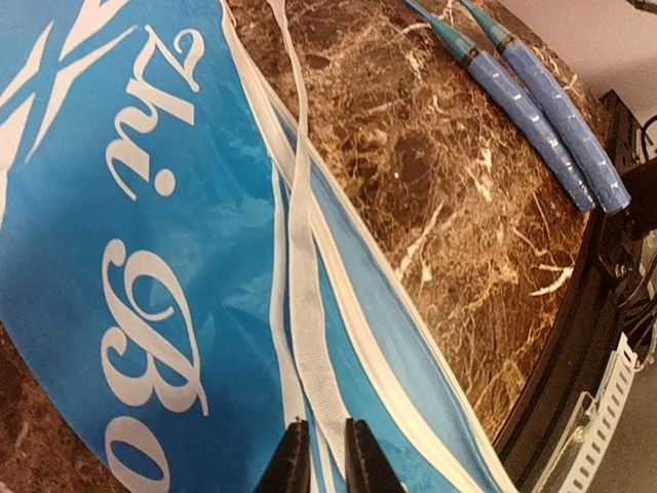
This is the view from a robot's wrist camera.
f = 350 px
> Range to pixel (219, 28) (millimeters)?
About 180 mm from the camera.
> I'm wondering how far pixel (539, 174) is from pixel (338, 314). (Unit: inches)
Roughly 7.9 in.
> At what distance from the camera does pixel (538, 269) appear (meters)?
About 0.211 m from the camera.
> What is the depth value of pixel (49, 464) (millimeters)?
That's 117 mm.
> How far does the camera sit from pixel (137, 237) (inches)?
About 5.6 in.
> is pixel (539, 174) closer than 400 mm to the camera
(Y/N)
Y.
